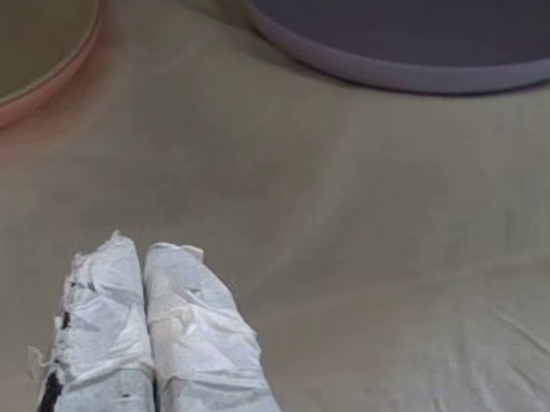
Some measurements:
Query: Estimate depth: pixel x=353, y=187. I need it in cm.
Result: 42.5 cm, roughly.
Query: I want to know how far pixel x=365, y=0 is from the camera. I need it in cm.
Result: It's 51.2 cm away.
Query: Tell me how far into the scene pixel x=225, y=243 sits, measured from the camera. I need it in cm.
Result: It's roughly 40.4 cm from the lens.
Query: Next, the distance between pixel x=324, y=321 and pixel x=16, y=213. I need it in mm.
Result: About 150 mm, straight-line.
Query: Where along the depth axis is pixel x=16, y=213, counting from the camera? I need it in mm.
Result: Roughly 380 mm.
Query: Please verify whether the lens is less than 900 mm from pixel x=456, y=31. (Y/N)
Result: Y
